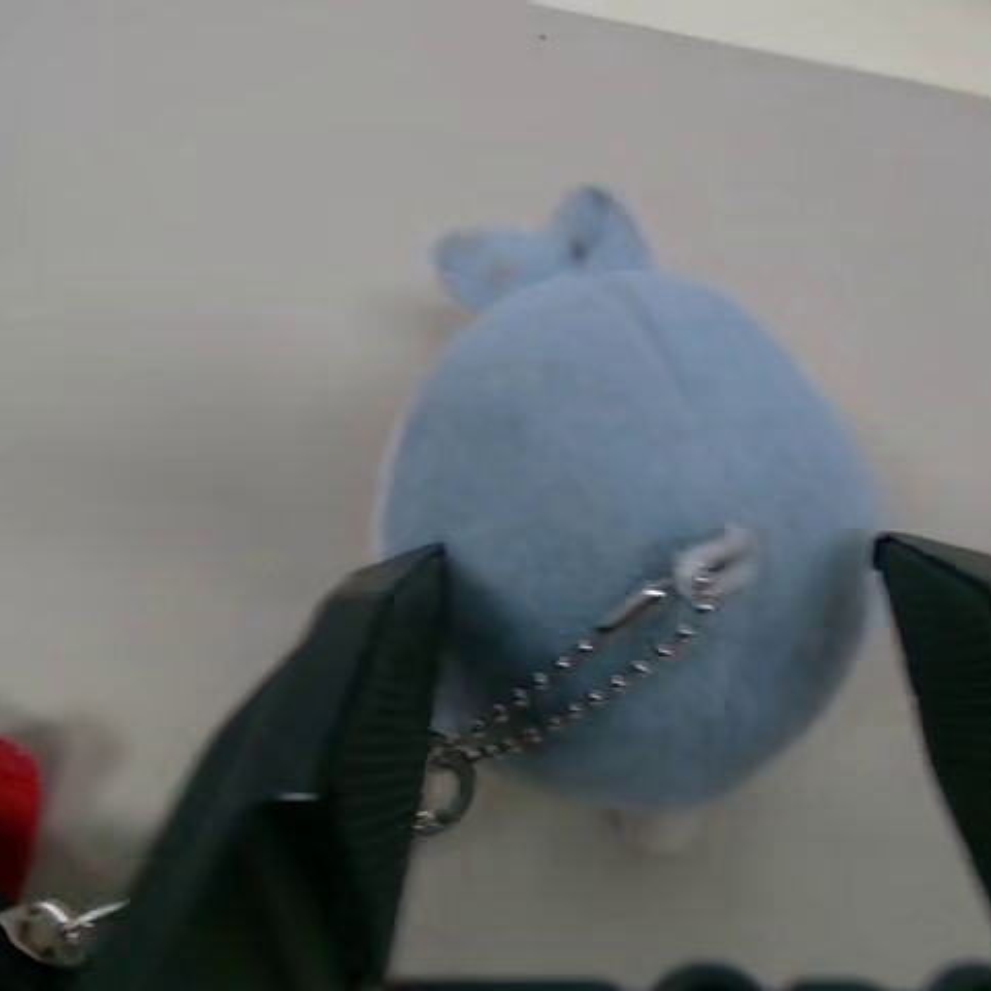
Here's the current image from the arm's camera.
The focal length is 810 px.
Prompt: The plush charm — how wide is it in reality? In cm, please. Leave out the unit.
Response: 5.5

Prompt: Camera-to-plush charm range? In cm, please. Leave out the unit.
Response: 9.4

